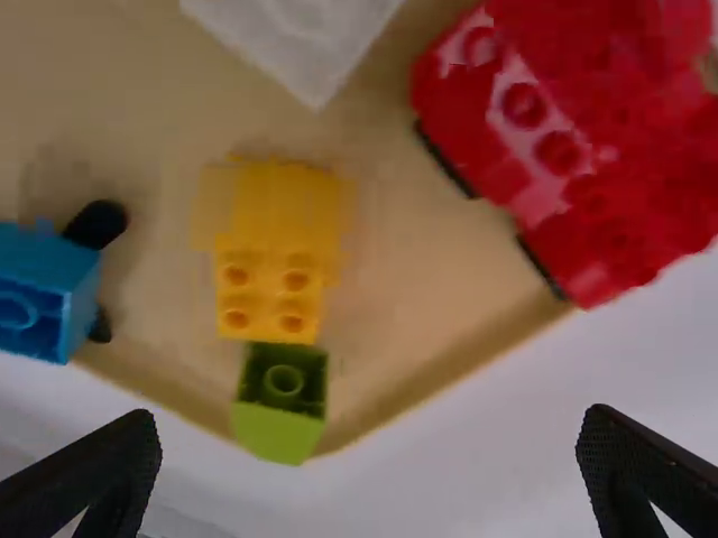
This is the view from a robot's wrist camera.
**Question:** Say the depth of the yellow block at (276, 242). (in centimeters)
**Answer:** About 12.3 centimeters.

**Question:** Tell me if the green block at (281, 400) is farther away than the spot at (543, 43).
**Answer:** yep

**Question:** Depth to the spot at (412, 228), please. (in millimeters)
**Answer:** Approximately 145 millimeters.

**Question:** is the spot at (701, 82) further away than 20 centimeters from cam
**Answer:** nope

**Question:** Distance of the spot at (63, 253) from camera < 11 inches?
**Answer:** yep

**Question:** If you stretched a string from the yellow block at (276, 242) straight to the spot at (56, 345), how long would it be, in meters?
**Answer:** 0.084 meters or so.

